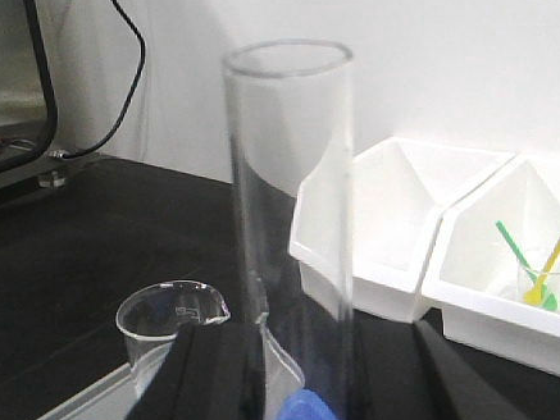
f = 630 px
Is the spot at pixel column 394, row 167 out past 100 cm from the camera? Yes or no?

no

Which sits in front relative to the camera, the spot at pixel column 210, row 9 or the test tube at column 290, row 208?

the test tube at column 290, row 208

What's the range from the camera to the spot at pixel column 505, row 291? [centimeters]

around 63 cm

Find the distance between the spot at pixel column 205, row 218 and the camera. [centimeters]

around 91 cm

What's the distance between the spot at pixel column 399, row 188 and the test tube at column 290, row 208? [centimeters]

around 68 cm

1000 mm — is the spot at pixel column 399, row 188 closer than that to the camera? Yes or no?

yes

